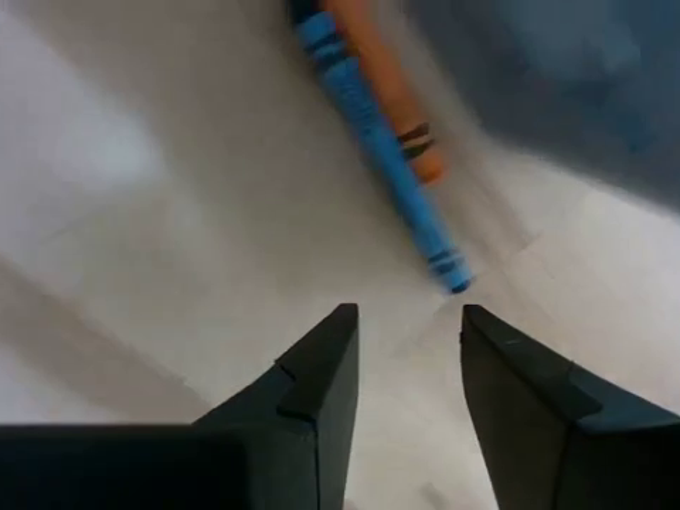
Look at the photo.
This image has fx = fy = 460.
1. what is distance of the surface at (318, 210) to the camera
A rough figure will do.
roughly 0.12 m
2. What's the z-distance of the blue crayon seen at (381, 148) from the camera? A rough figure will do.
roughly 0.12 m
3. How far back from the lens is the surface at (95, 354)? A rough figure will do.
roughly 0.12 m
